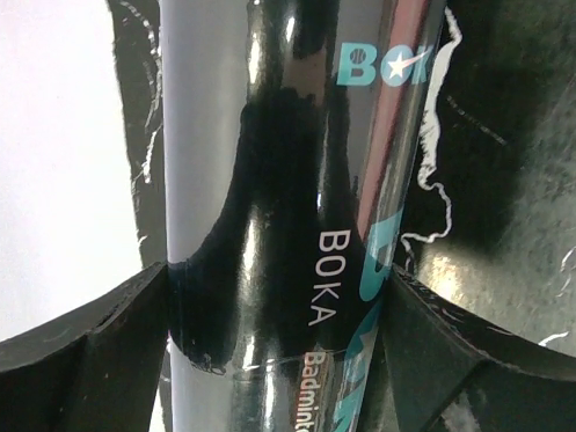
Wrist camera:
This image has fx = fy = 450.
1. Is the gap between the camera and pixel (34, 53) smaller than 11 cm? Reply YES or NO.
NO
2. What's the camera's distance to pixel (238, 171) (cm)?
9.7 cm
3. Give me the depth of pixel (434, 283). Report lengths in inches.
6.6 in
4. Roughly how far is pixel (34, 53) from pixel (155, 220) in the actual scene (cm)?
9.6 cm
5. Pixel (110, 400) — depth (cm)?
8.7 cm
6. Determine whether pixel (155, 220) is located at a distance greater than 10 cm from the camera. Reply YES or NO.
YES
